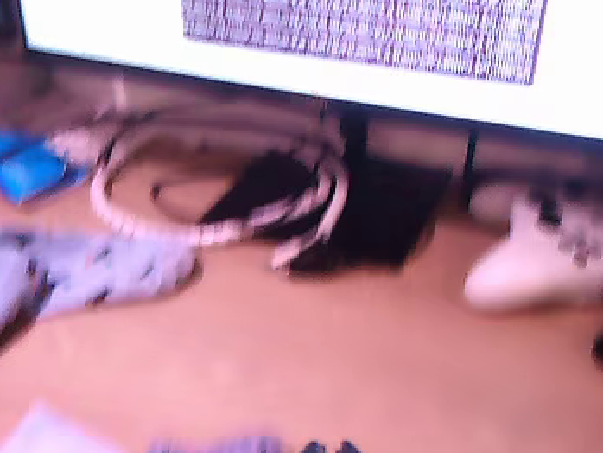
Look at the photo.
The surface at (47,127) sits 79.7cm from the camera.
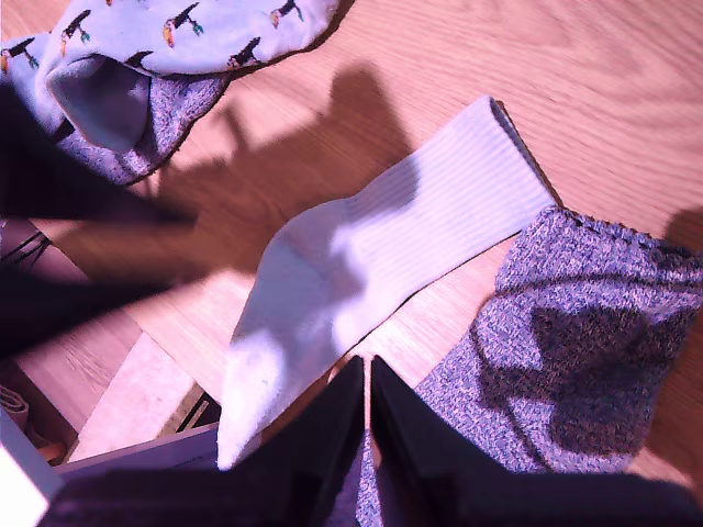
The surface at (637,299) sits 21.3cm from the camera.
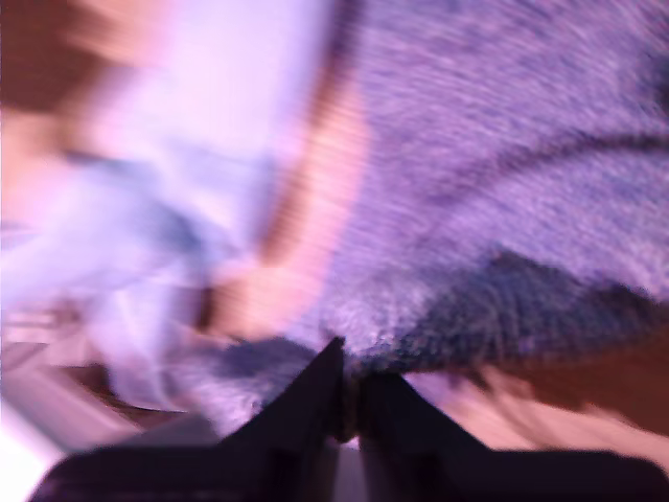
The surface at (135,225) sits 19.7cm from the camera.
